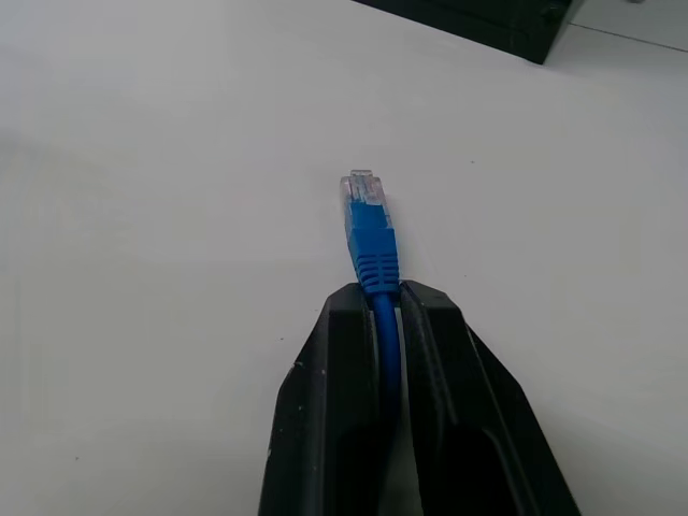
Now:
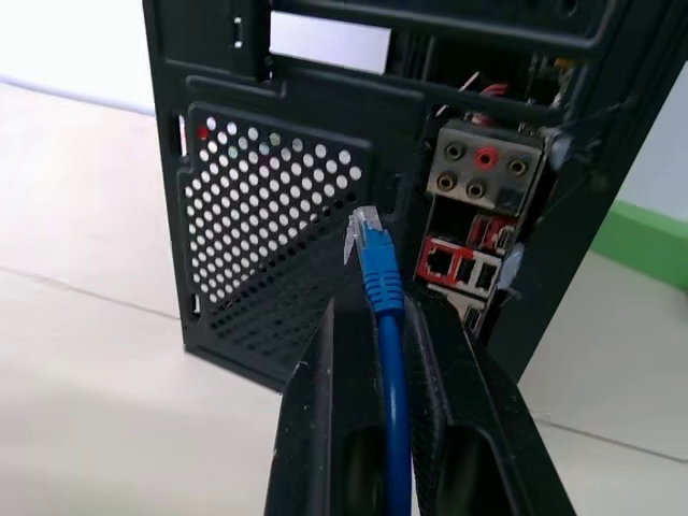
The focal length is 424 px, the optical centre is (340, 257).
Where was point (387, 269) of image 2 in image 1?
on the gripper
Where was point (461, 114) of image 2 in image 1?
out of view
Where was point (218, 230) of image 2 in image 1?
out of view
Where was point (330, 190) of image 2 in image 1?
out of view
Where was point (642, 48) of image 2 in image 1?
out of view
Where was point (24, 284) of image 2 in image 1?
out of view
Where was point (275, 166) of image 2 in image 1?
out of view
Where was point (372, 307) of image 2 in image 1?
on the gripper
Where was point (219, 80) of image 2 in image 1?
out of view
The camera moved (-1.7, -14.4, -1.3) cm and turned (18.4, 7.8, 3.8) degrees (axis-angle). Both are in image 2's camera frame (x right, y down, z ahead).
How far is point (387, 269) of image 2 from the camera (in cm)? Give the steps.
Match in image 1: it moves with the camera, so can't triangulate
Depth ≈ 8.8 cm
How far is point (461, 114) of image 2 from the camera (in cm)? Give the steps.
Match in image 1: out of view, so can't triangulate
Depth ≈ 15.0 cm
